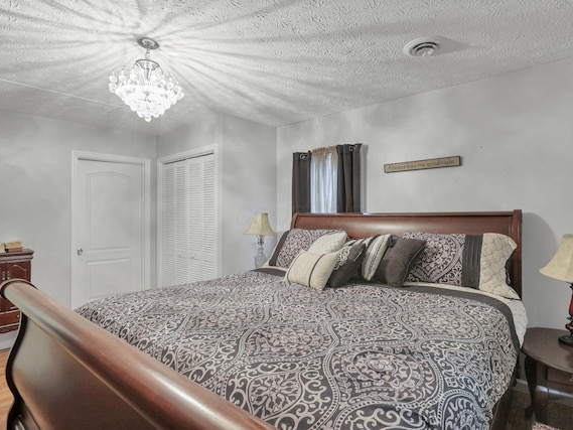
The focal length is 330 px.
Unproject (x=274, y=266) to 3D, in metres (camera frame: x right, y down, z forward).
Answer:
(-0.11, 0.47, 2.99)

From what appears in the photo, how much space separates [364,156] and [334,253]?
1.35 m

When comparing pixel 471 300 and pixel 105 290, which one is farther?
pixel 105 290

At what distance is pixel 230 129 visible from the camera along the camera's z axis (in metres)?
3.59

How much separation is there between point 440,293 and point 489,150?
1290 mm

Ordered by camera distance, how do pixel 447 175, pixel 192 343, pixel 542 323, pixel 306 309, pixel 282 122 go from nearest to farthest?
pixel 192 343
pixel 306 309
pixel 542 323
pixel 447 175
pixel 282 122

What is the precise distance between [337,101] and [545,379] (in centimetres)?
258

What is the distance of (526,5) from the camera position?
1.65 meters

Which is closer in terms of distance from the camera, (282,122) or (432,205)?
(432,205)

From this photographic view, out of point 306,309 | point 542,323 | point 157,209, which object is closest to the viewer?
point 306,309

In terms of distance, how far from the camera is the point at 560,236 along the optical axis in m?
2.20

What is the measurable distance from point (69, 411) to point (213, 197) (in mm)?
2606

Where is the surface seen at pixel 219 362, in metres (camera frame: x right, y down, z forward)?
(-0.22, 0.48, 1.08)

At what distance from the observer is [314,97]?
3.02m

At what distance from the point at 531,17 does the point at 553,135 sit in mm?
900

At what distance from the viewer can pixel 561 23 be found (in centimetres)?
180

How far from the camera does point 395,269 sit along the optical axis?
7.33ft

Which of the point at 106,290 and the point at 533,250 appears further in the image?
the point at 106,290

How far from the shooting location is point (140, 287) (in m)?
4.47

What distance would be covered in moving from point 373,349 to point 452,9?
1.76 meters

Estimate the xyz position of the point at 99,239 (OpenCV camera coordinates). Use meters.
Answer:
(-2.29, 0.30, 4.12)

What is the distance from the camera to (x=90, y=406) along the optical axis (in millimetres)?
1081

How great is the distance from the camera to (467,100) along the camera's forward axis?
263 cm
